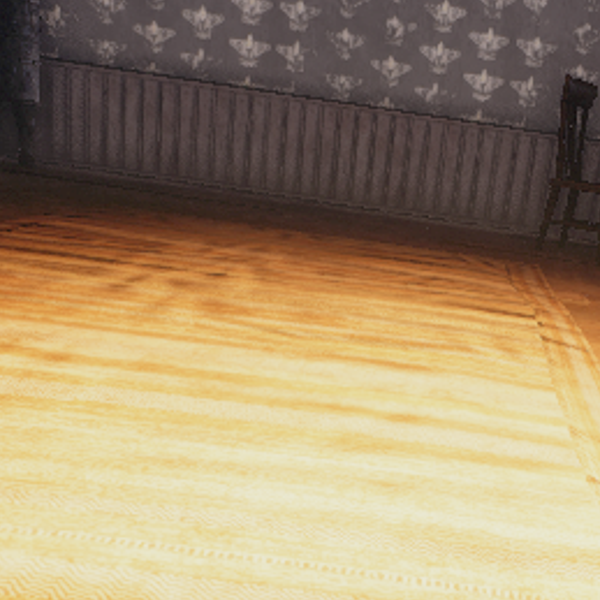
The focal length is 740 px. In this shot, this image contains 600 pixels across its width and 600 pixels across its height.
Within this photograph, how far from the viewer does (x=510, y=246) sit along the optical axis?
5.11m

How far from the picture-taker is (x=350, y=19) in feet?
21.1

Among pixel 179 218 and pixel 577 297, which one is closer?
pixel 577 297

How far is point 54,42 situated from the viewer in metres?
7.02

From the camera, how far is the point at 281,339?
2.27 m

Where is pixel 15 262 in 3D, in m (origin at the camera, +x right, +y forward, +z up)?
(-0.99, 2.99, 0.12)

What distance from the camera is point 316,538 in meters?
1.19

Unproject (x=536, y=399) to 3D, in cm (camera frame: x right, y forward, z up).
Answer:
(64, 190, -27)

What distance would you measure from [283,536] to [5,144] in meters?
6.75

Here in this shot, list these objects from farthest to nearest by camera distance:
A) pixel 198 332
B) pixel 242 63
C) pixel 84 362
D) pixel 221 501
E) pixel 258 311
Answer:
pixel 242 63
pixel 258 311
pixel 198 332
pixel 84 362
pixel 221 501

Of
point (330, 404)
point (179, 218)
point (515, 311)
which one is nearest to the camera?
point (330, 404)

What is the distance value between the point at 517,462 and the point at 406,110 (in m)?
5.39

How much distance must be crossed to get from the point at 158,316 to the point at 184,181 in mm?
4696

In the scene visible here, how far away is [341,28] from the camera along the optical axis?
6.47 meters

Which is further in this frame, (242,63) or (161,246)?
(242,63)

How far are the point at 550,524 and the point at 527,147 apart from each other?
554cm

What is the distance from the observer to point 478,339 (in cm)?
245

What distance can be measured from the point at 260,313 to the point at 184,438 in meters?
1.05

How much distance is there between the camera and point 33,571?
1094 millimetres

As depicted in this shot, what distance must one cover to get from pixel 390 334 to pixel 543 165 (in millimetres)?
4466

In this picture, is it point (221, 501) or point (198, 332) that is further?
point (198, 332)

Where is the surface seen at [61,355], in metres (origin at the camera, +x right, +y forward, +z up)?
(-0.56, 1.99, -0.15)

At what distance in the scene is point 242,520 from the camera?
4.06 ft
